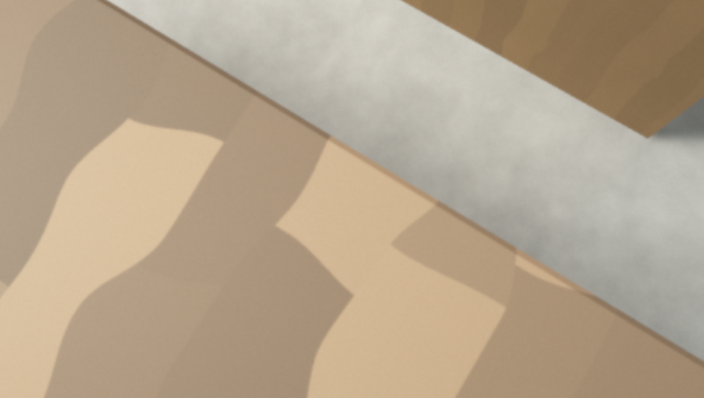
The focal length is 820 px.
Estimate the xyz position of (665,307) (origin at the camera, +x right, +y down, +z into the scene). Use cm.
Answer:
(35.0, 12.1, 94.9)

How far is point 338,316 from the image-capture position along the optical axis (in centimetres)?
21.5

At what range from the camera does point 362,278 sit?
0.712ft

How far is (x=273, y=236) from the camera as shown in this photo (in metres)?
0.219

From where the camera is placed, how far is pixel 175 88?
22.7cm

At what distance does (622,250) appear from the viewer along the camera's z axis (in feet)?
3.153

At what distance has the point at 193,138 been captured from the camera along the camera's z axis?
0.224 metres

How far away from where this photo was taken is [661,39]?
2.555ft

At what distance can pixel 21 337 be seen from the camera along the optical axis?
0.702ft

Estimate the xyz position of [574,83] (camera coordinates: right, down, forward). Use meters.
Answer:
(0.257, -0.135, 0.960)

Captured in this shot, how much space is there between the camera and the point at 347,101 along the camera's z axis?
99.5 centimetres
